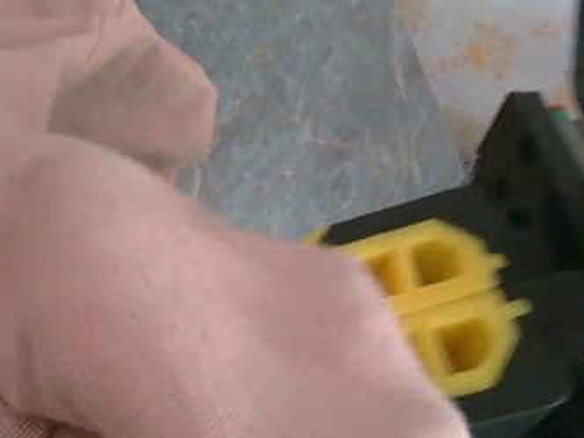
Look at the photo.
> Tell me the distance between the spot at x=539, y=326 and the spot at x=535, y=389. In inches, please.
0.5 in
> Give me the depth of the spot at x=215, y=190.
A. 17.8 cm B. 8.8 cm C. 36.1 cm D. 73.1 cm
C
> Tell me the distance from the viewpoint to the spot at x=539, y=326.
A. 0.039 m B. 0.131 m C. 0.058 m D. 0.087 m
B
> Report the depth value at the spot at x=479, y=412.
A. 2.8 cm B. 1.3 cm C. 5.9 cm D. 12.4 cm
D
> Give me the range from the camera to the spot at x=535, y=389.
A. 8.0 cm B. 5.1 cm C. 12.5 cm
C
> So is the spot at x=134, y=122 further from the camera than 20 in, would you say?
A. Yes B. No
B
